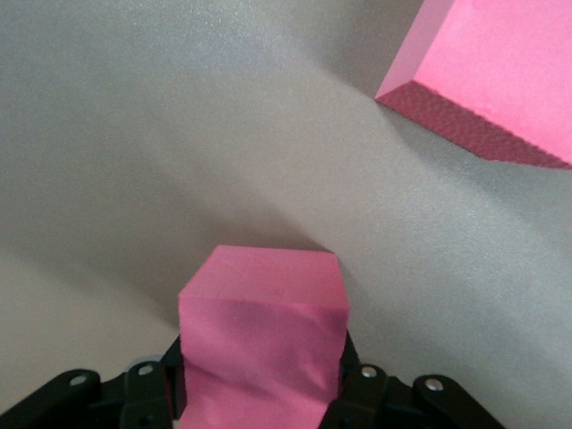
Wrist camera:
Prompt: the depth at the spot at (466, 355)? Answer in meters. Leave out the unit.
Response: 0.185

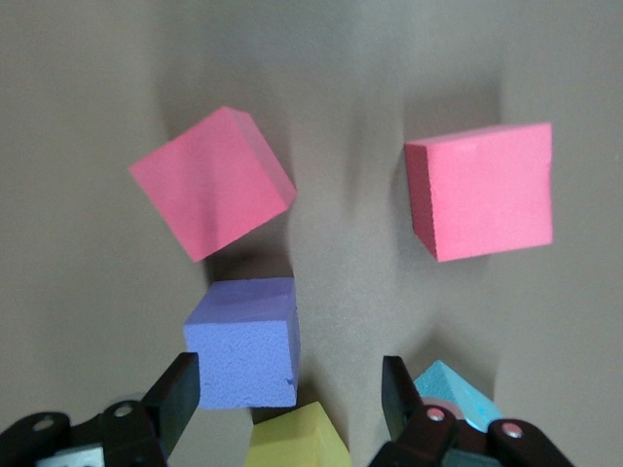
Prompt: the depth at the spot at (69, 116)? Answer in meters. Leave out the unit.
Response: 0.240

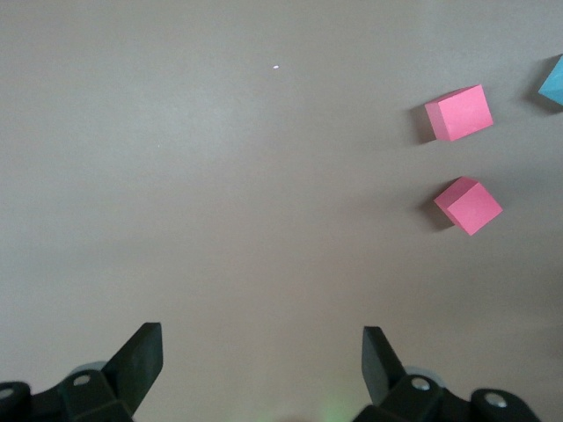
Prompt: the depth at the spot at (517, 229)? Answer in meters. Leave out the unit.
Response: 0.570

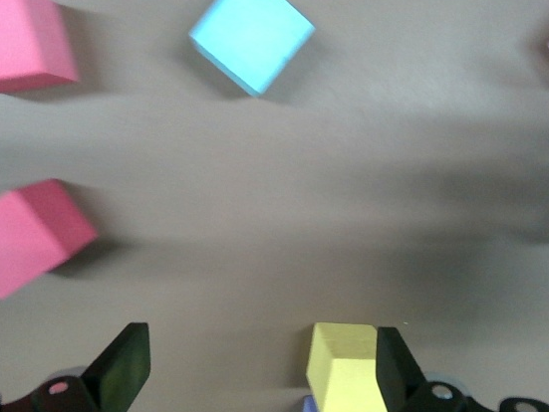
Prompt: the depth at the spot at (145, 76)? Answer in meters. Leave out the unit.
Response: 0.318

